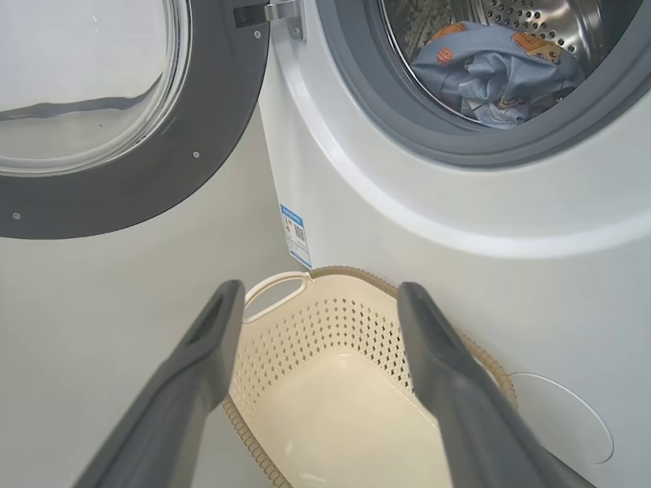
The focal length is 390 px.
The range from the camera to the surface at (568,89) is 14.6 inches.
The distance between the lens and the surface at (492,35) is 15.2 inches.
From where the picture was taken, the surface at (403,113) is about 16.6 inches away.
